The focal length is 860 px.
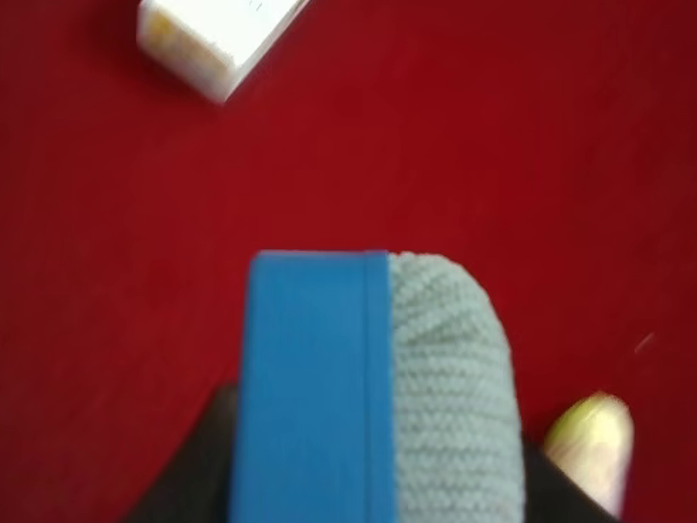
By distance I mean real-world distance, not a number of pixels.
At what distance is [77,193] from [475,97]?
0.166m

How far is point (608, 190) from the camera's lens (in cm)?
37.4

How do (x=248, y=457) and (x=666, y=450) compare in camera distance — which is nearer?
(x=248, y=457)

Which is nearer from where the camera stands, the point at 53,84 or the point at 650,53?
the point at 53,84

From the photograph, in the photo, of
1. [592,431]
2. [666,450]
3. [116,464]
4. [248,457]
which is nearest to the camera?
[248,457]

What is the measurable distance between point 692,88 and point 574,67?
58 millimetres

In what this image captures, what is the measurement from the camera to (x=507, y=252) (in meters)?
0.355

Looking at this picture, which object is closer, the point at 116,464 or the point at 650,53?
the point at 116,464

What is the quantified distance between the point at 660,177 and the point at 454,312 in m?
0.321

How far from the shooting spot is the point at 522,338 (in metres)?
0.350

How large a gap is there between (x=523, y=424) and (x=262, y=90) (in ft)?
0.546

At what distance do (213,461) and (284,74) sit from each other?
266mm

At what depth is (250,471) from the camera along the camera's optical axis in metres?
0.075

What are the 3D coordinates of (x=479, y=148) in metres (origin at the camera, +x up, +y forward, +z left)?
(0.047, 0.360, -0.054)

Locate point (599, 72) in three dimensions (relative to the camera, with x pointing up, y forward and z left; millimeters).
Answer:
(83, 383, -110)

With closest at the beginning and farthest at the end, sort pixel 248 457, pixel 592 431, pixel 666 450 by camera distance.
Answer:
pixel 248 457 < pixel 592 431 < pixel 666 450

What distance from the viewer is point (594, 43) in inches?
15.16

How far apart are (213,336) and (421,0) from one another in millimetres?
167

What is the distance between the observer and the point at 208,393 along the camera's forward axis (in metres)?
0.310

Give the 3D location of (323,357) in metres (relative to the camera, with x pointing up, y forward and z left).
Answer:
(-0.009, 0.081, 0.002)

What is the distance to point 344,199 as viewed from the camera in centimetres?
33.9

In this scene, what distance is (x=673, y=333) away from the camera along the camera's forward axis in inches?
14.59

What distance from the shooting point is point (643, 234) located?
37.5 centimetres
